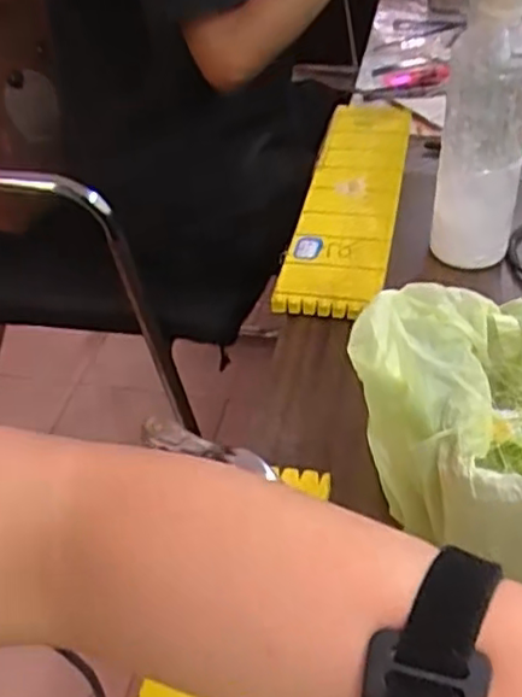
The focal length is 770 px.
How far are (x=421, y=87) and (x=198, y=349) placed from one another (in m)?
0.475

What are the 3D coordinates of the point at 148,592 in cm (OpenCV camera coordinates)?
(-3.8, 8.2, 26.6)

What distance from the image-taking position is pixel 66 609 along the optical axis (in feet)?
0.880

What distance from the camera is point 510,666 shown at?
0.745ft

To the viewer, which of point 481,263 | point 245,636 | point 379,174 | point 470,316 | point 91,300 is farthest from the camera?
point 91,300

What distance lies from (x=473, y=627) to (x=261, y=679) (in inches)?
2.96

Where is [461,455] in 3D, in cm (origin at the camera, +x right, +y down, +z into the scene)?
(9.2, 4.9, 35.5)

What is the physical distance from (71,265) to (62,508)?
822mm

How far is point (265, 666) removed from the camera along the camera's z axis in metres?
0.260

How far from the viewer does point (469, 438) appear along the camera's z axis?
364 mm

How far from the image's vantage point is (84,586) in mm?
265

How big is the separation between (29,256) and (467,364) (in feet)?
2.604

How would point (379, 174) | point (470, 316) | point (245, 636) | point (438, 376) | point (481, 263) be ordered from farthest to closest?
1. point (379, 174)
2. point (481, 263)
3. point (470, 316)
4. point (438, 376)
5. point (245, 636)

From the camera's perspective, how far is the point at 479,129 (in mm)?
561

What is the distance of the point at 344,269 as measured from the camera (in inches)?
24.38

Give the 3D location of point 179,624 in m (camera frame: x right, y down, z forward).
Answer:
(-0.028, 0.094, 0.270)

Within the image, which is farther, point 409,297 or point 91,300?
point 91,300

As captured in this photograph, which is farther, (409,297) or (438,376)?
(409,297)

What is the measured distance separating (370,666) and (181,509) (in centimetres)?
7.7

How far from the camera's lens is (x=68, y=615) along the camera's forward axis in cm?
26.9

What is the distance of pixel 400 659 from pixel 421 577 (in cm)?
2.6

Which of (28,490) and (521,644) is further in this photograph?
(28,490)

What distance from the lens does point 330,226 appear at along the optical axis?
68.3cm
